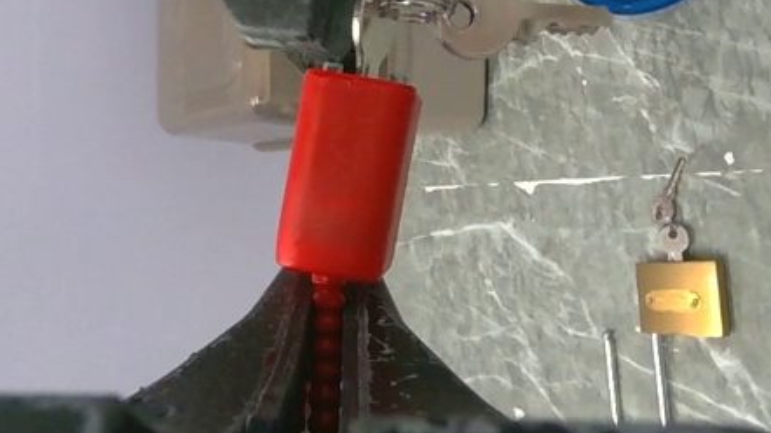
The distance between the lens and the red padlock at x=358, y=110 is 11 cm.
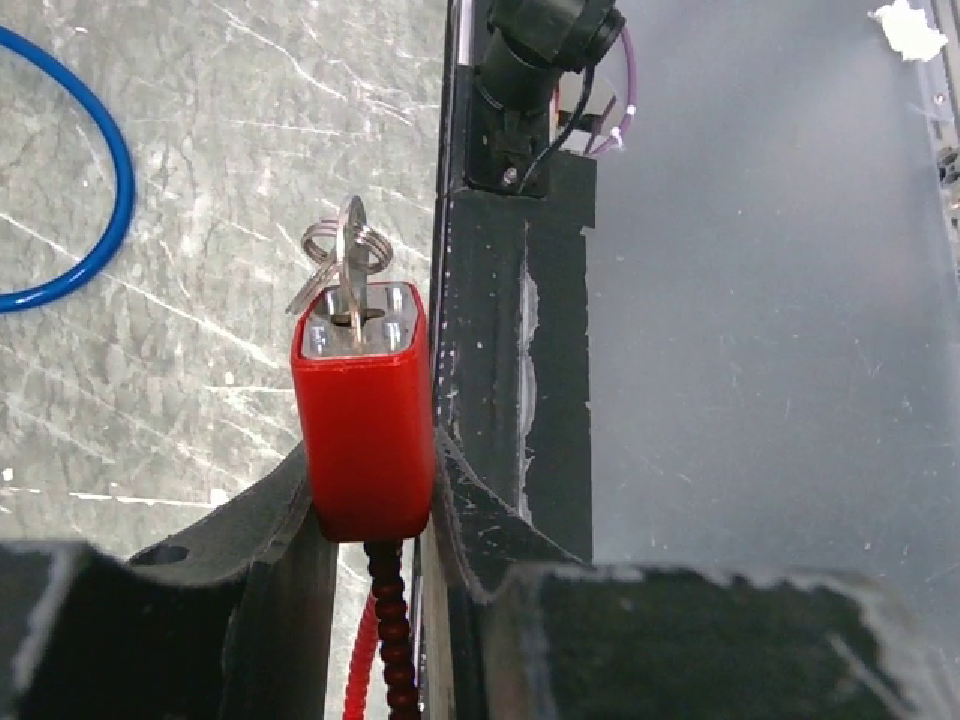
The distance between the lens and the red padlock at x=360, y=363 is 8 cm.
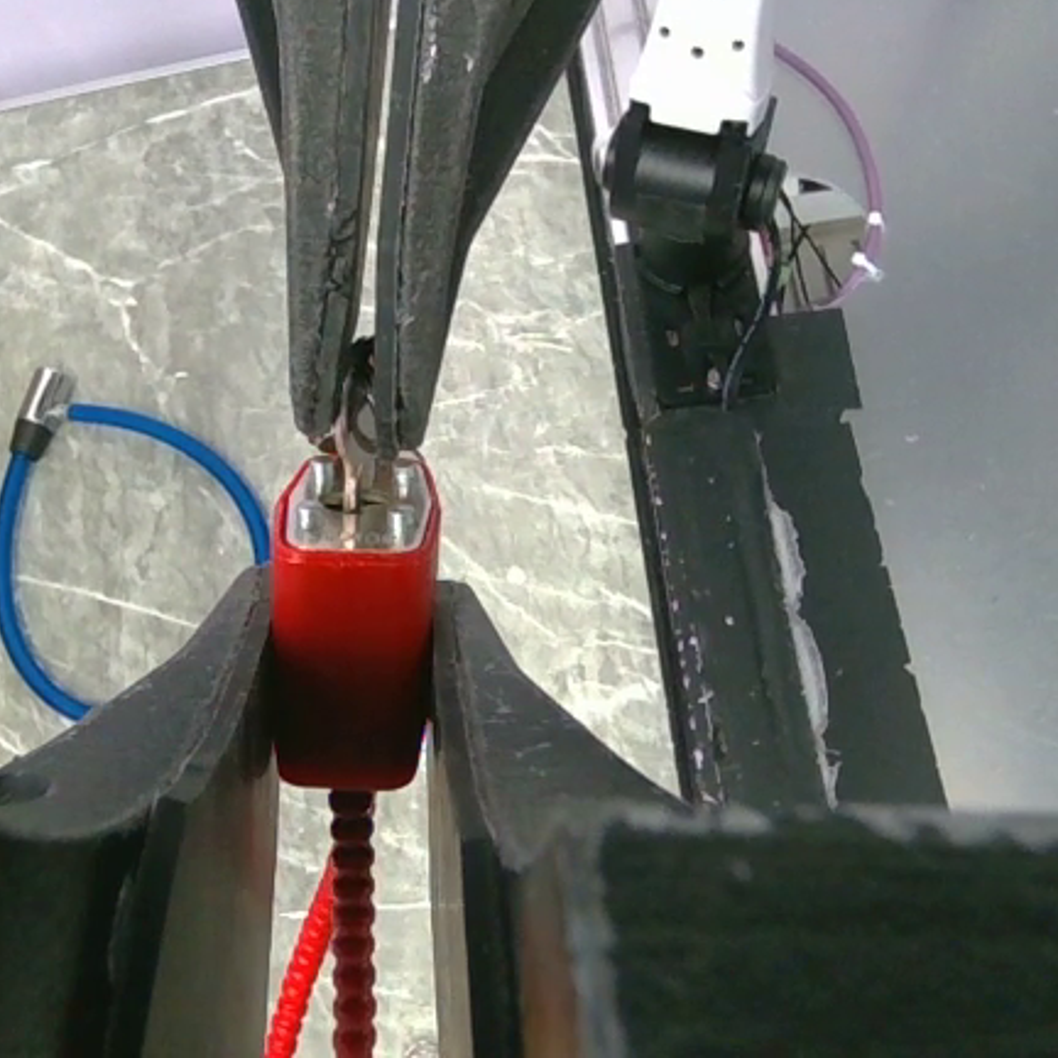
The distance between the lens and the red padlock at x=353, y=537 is 12 cm.
